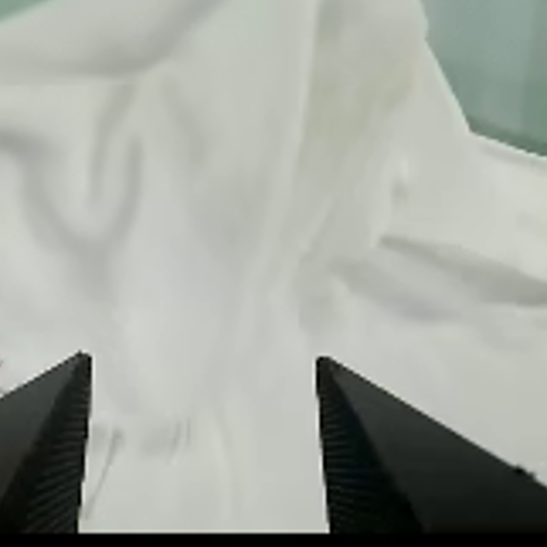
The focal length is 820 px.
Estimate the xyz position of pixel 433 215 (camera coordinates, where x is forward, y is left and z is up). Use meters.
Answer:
(0.376, -0.072, 0.026)

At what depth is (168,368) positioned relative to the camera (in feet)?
0.920

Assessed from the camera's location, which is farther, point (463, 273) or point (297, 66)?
point (463, 273)

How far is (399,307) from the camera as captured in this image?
1.211 feet

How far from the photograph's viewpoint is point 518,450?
18.55 inches

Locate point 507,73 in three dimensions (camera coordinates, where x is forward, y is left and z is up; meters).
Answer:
(0.402, -0.113, 0.097)

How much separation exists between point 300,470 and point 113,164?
0.157 meters

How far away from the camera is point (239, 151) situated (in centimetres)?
28.8

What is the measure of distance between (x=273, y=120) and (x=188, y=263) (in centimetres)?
6.2

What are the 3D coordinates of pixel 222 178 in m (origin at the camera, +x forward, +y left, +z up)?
(0.284, 0.018, 0.033)

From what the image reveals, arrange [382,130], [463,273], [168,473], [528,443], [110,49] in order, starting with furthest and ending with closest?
[528,443] → [463,273] → [382,130] → [168,473] → [110,49]

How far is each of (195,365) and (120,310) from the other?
40mm

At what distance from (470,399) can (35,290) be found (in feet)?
0.852

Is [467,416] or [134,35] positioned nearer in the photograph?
[134,35]

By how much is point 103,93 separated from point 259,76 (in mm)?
64

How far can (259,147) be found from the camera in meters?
0.294

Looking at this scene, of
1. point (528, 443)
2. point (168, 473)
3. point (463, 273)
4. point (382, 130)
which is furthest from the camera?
point (528, 443)

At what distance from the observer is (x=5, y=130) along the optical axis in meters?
0.225

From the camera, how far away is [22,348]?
23.9 cm

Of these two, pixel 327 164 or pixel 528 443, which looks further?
pixel 528 443

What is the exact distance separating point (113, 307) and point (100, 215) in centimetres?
3.0

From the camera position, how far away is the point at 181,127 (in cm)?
26.8

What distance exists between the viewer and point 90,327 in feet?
0.837
